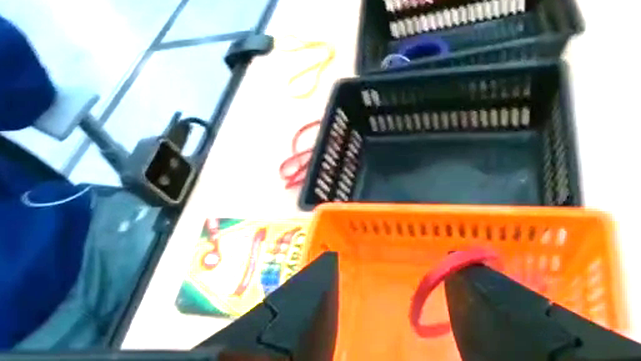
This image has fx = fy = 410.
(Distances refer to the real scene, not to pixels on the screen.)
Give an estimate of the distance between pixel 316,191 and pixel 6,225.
Best guess: 532 mm.
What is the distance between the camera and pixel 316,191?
The depth is 261 mm.
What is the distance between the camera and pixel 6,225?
The camera is 578 mm from pixel 6,225.
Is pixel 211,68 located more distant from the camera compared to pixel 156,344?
yes
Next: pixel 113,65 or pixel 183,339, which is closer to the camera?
That's pixel 183,339.
